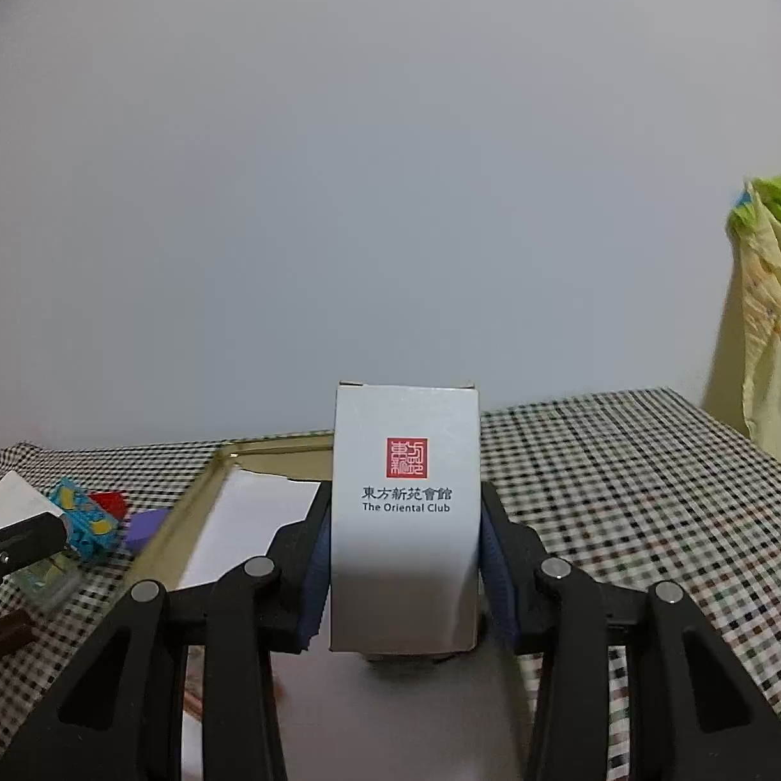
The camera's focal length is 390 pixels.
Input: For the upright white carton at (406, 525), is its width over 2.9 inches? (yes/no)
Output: No.
